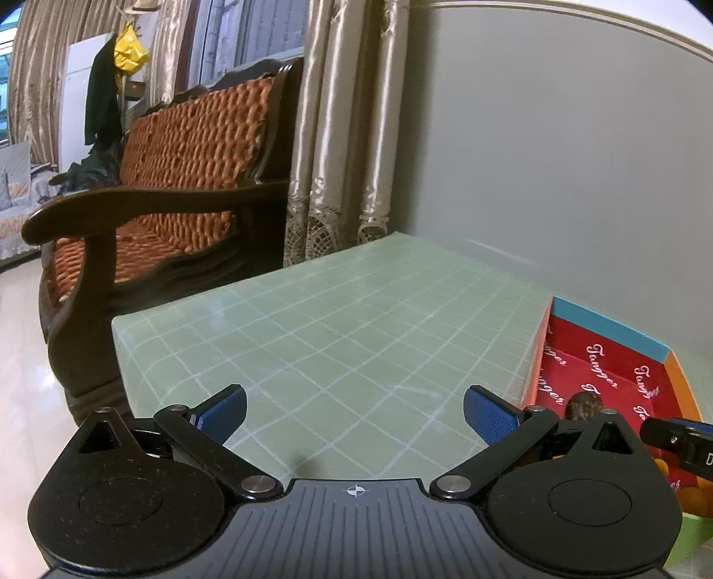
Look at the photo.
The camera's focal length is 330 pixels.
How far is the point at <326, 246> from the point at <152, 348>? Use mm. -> 456 millimeters
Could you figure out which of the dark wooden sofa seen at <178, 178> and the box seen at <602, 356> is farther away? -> the dark wooden sofa
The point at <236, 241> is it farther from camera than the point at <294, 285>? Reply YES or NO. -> YES
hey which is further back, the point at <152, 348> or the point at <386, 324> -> the point at <386, 324>
